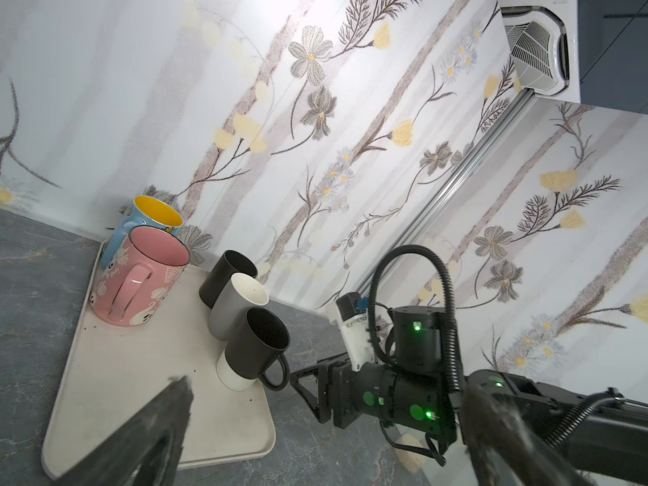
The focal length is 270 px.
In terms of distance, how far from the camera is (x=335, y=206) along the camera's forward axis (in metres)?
0.779

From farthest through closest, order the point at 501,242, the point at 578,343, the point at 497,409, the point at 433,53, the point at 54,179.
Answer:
the point at 501,242 > the point at 433,53 > the point at 578,343 > the point at 54,179 > the point at 497,409

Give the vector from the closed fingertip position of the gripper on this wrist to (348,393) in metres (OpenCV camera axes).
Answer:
(0.030, 0.122, 0.239)

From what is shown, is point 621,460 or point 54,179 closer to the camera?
point 621,460

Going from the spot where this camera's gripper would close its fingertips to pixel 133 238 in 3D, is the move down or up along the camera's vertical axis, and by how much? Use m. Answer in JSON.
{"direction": "up", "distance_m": 0.056}

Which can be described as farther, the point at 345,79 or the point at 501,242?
the point at 501,242

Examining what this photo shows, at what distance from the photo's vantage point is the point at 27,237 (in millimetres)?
405

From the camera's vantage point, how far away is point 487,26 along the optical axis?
705mm

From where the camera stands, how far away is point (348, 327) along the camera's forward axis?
14.41 inches

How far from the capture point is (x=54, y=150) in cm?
44.5

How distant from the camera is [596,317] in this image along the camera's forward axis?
1.943 feet

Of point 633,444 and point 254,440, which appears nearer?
point 633,444

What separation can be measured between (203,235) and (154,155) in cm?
18.8

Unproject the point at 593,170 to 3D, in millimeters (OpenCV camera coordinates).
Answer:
(685, -173, 685)

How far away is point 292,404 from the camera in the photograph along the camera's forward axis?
19.96 inches

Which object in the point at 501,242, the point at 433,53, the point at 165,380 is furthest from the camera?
the point at 501,242

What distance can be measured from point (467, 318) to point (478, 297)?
0.208ft

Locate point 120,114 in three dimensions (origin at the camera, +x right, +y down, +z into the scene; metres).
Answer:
(-0.347, -0.206, 0.462)

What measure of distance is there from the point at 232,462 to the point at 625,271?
0.836 metres

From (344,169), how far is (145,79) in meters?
0.459

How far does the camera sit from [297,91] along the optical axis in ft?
1.896

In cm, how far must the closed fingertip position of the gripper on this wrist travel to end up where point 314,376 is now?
29.7

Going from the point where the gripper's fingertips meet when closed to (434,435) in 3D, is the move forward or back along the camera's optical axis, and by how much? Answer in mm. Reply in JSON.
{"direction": "forward", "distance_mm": 187}

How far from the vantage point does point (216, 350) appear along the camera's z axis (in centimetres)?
48.0

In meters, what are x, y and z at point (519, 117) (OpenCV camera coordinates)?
(0.624, -0.375, 0.859)

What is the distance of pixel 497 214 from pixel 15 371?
99.9 cm

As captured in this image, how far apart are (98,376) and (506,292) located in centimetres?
84.7
